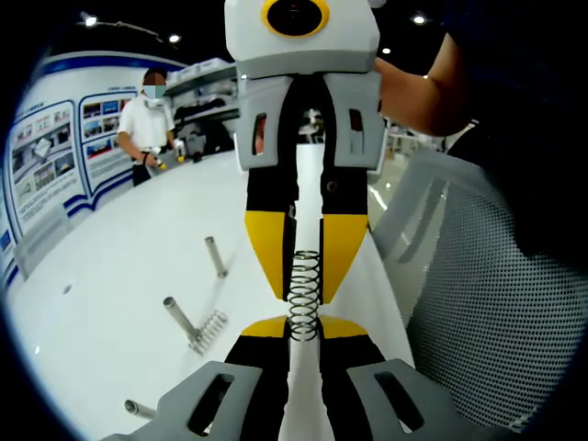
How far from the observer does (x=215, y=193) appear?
21.26 inches

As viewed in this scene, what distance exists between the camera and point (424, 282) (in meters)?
0.19

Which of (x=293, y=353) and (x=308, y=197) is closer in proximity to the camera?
(x=293, y=353)

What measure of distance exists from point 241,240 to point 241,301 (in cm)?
13.1

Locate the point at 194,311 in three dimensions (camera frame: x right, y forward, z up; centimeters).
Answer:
(-12.0, 18.4, -9.9)

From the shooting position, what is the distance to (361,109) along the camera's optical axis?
8.4 centimetres

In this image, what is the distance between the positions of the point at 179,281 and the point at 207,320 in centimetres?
8.7

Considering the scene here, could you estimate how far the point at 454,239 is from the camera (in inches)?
6.44

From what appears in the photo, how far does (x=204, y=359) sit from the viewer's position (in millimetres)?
135

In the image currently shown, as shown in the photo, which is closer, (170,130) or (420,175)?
(420,175)

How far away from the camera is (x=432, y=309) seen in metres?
0.16

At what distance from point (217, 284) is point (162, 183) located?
855 mm

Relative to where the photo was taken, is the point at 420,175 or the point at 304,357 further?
the point at 420,175

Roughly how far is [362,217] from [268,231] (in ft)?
0.14

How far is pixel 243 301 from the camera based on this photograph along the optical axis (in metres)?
0.20

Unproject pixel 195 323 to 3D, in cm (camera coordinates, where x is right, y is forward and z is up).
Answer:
(-11.3, 17.0, -10.7)

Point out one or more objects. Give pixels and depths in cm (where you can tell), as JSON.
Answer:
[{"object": "person", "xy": [152, 120], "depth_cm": 94.8}, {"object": "grey mesh chair", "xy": [478, 277]}]

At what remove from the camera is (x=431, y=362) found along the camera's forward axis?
0.12 meters
